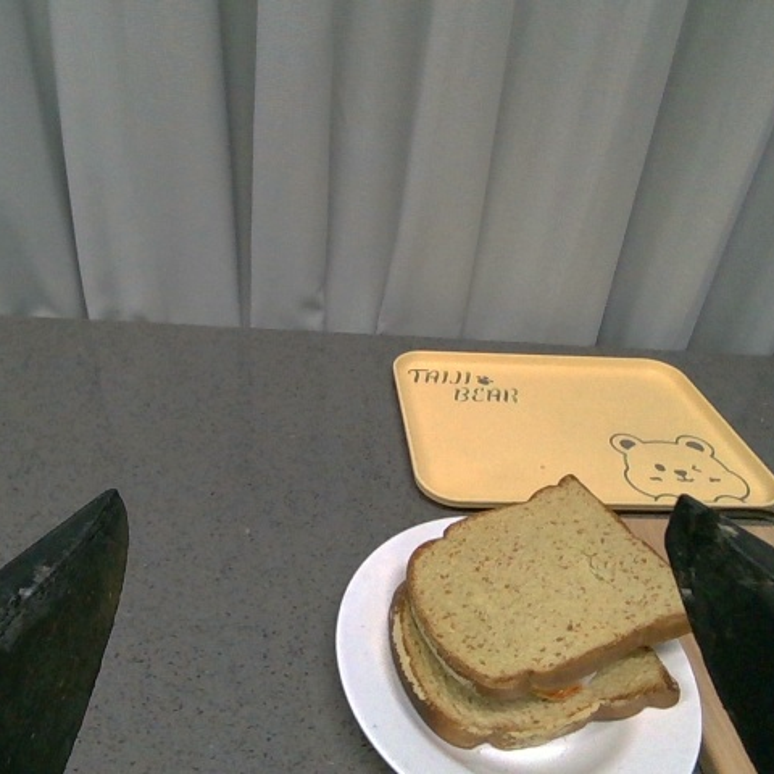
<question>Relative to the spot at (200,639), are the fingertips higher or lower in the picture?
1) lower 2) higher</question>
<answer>2</answer>
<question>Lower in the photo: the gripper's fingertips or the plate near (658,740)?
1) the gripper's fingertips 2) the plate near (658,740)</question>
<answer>2</answer>
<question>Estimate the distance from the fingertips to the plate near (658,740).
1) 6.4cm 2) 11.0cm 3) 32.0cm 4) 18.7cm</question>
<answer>3</answer>
